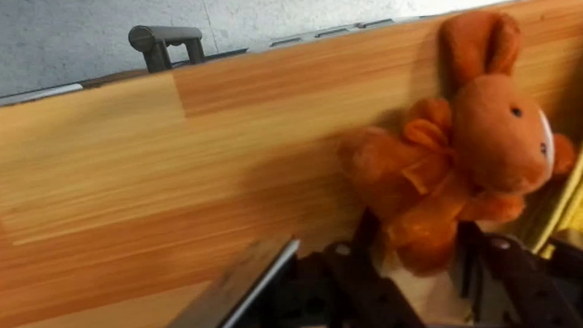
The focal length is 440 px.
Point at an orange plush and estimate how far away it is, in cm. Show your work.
Position in the image: (477, 151)
Edge pixels: (364, 202), (521, 91)
Span in the image = √((521 − 364)² + (202 − 91)²) = 192 px
True span ≈ 6.0 cm
Depth = focal length × true span ÷ span in the image = 440 × 6.0 ÷ 192 = 13.8 cm
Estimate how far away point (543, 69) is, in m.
0.162
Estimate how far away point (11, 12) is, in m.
0.633
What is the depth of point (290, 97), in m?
0.151
